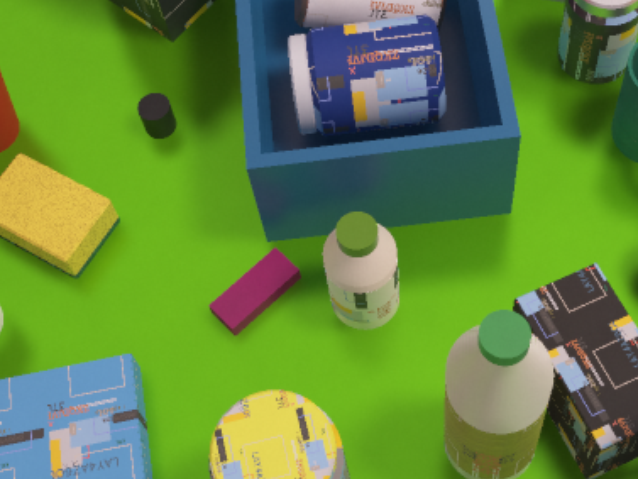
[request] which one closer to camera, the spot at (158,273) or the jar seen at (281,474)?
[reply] The jar seen at (281,474)
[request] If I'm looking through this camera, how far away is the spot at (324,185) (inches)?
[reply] 34 in
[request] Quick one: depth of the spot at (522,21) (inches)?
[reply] 40 in
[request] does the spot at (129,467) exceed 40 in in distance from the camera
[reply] No
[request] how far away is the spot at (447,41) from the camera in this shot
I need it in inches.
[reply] 40 in
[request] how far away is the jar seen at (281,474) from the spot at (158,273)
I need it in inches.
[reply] 11 in
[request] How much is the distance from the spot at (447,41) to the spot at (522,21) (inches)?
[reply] 3 in
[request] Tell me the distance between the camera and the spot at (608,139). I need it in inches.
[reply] 38 in
